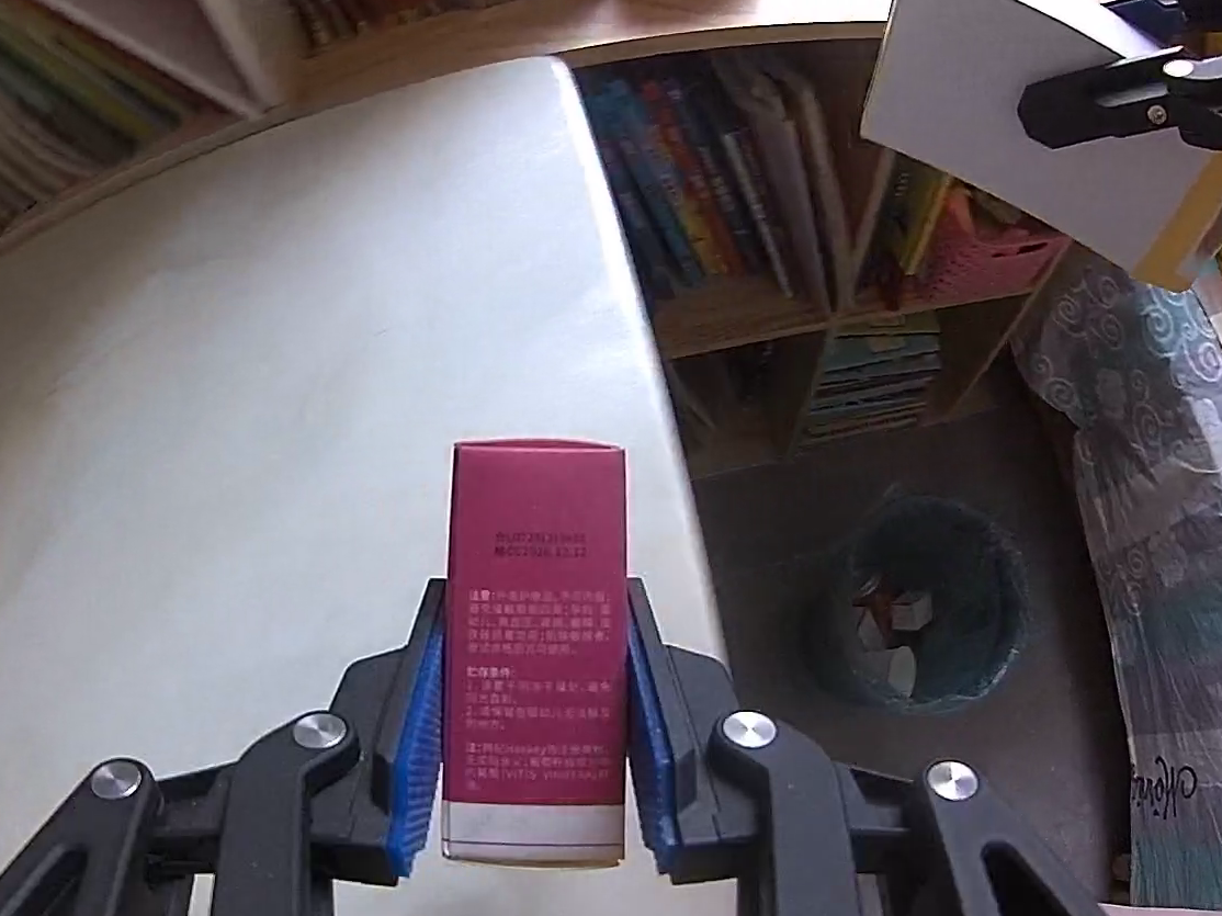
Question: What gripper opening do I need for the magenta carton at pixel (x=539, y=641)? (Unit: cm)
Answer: 2.7

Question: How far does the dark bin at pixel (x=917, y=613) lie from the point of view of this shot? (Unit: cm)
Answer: 76.7

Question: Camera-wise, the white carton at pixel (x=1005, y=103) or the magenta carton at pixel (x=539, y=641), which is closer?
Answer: magenta carton

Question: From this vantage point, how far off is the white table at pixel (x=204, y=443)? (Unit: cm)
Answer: 25.1

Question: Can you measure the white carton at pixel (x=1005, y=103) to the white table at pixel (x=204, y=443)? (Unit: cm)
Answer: 29.9

